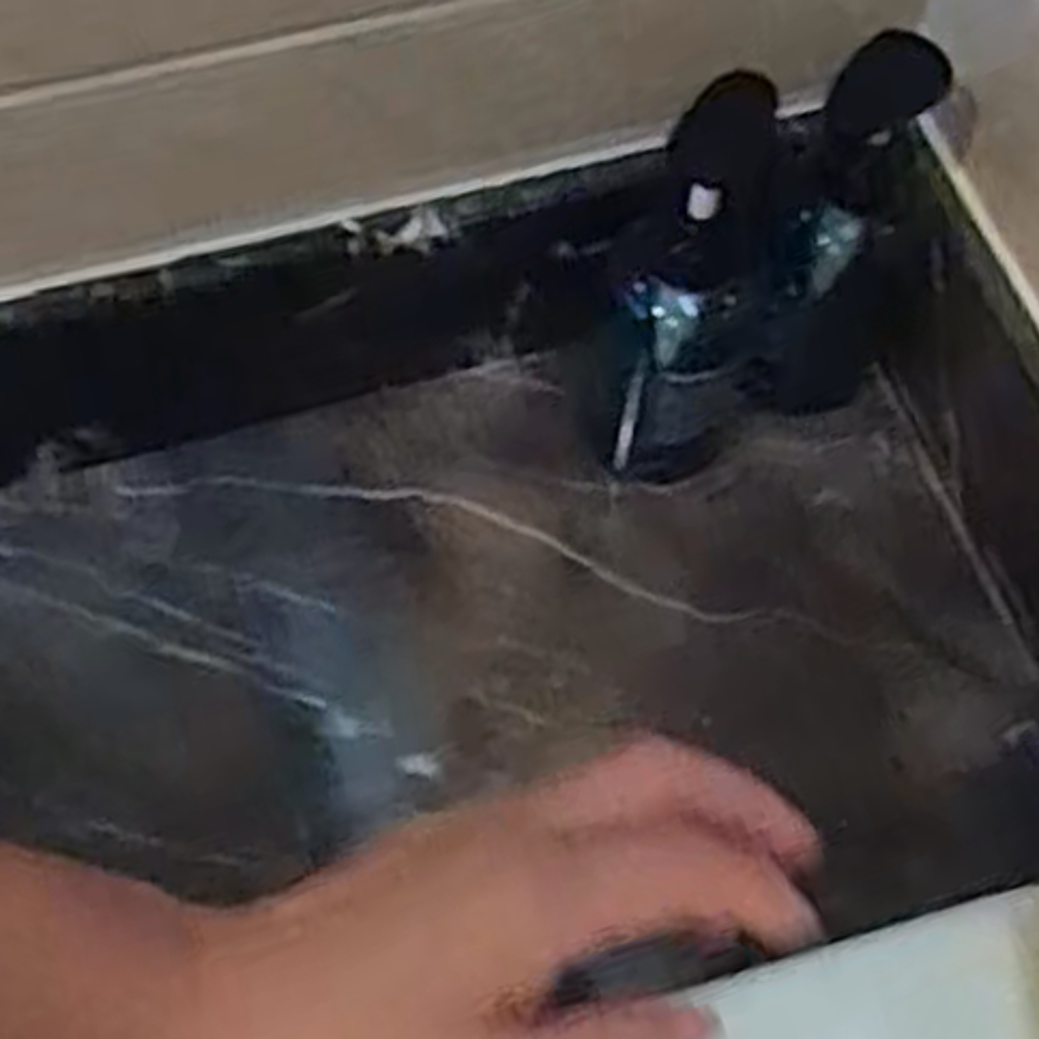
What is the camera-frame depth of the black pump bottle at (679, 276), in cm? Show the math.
Edges: (712, 79), (671, 480)
True size parallel to the image plane: about 15.4 cm
Apparent size = sqrt((712 - 671)^2 + (480 - 79)^2) = 403 px
Focal length: about 1580 px
Depth = focal length * true size / apparent size = 1580 * 15.4 / 403 = 60.4 cm
